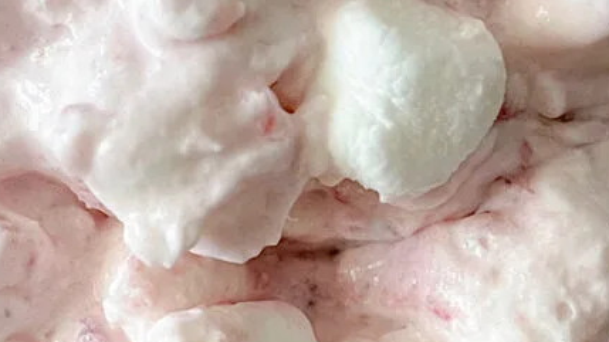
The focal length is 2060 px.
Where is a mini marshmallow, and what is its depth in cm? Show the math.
Pixel: (406, 92)
Endpoints: (385, 199), (423, 2)
Size in the image = sqrt((423 - 385)**2 + (199 - 2)**2) = 201 px
Physical size ~ 1.3 cm
Depth = focal length * physical size / size in the image = 2060 * 1.3 / 201 = 13.3 cm
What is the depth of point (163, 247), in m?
0.134
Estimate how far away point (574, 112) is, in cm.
14.7
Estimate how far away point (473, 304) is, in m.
0.139
